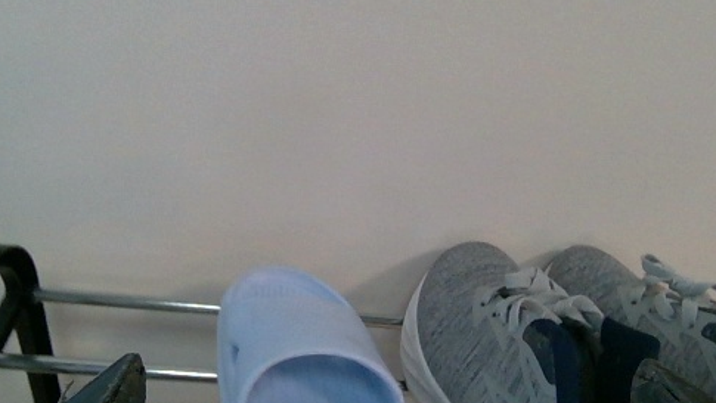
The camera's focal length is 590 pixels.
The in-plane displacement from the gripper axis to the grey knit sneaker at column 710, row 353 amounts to 17.6 cm to the right and 12.4 cm down.
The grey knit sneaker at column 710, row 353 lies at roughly 29.1 cm from the camera.
